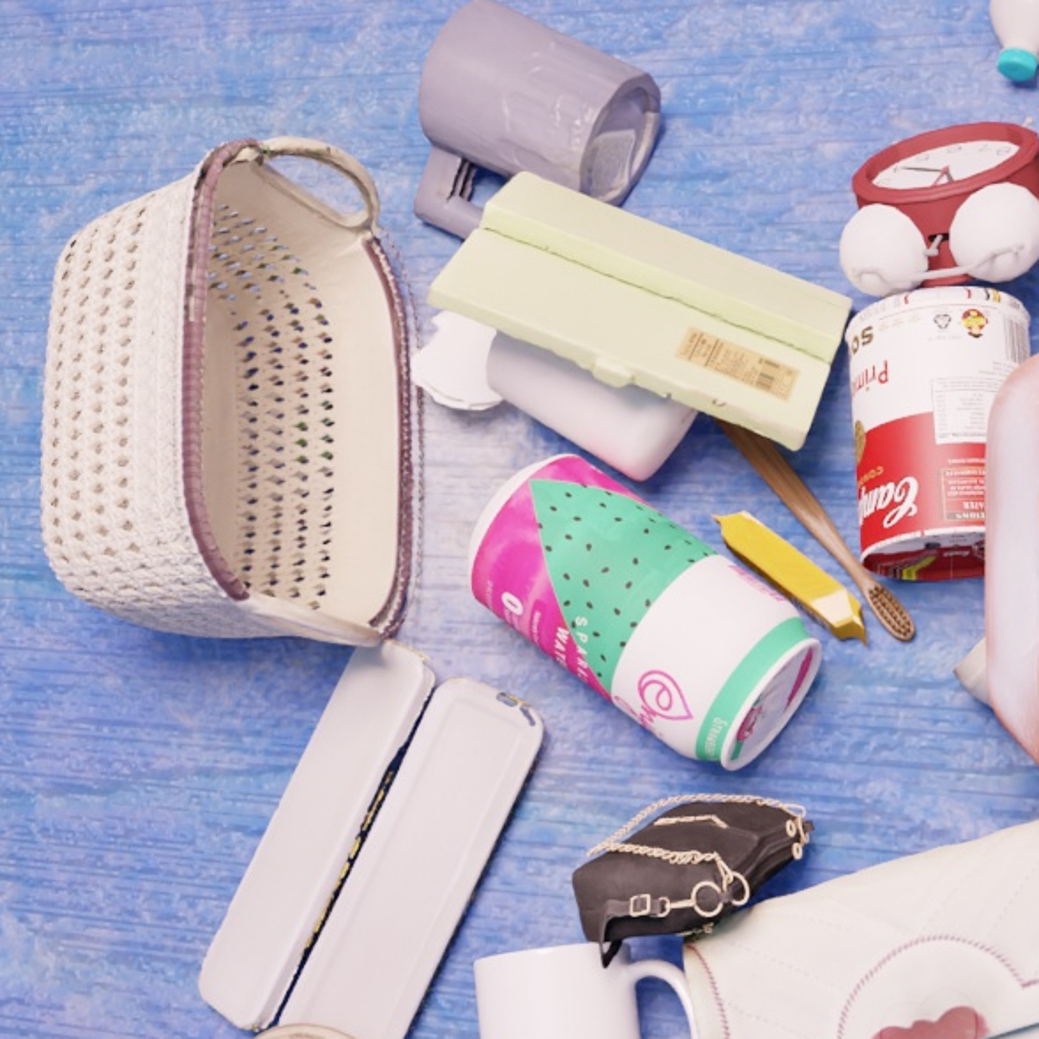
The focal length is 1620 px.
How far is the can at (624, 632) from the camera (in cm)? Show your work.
Edges: (495, 494), (789, 719)
True size ≈ 17.9 cm
Size in pixels = √((789 − 495)² + (719 − 494)²) = 370 px
Depth = focal length × true size / size in pixels = 1620 × 17.9 / 370 = 78.4 cm
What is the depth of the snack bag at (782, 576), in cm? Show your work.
Edges: (715, 516), (866, 640)
True size ≈ 9.6 cm
Size in pixels = √((866 − 715)² + (640 − 516)²) = 195 px
Depth = focal length × true size / size in pixels = 1620 × 9.6 / 195 = 79.8 cm
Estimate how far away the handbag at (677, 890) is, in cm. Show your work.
Edges: (590, 942), (798, 806)
True size ≈ 11.2 cm
Size in pixels = √((798 − 590)² + (942 − 806)²) = 249 px
Depth = focal length × true size / size in pixels = 1620 × 11.2 / 249 = 72.9 cm
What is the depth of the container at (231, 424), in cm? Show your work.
Edges: (231, 141), (231, 639)
True size ≈ 25.2 cm
Size in pixels = 639 − 141 = 498 px
Depth = focal length × true size / size in pixels = 1620 × 25.2 / 498 = 82.0 cm
